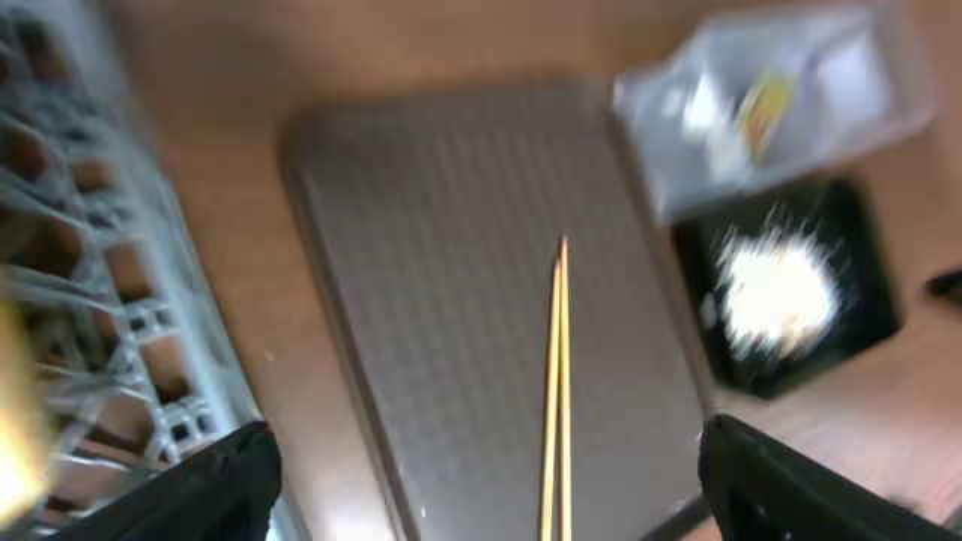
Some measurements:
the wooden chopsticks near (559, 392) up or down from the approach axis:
Down
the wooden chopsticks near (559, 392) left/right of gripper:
Right
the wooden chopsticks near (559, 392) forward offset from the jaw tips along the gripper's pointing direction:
24 centimeters
